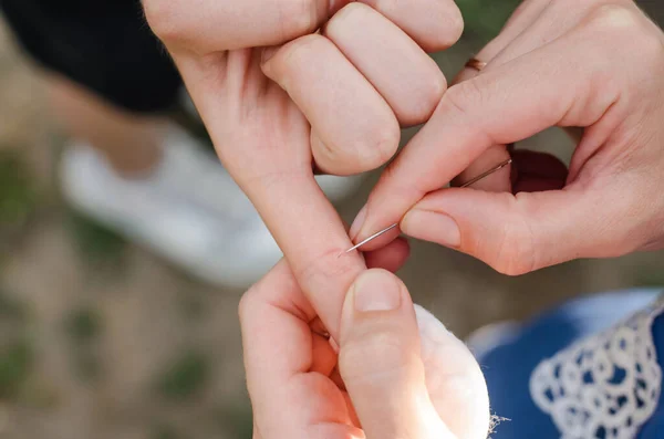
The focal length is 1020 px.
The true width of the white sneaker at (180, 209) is 9.9 cm.
